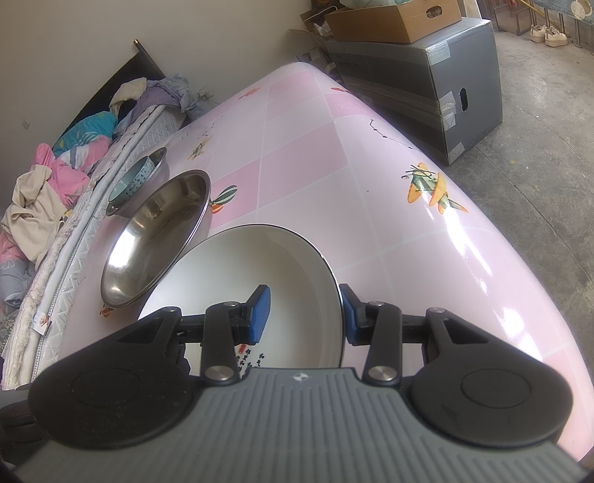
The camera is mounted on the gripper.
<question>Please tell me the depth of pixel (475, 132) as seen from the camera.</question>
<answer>Approximately 77.0 cm</answer>
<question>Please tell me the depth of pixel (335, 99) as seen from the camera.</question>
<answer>Approximately 36.3 cm</answer>
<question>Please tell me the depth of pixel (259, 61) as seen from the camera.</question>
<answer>Approximately 171.0 cm</answer>
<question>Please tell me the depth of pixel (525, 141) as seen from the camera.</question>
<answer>Approximately 70.3 cm</answer>
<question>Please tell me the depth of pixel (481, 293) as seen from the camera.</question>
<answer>Approximately 13.3 cm</answer>
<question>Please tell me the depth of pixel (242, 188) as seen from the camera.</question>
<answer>Approximately 31.8 cm</answer>
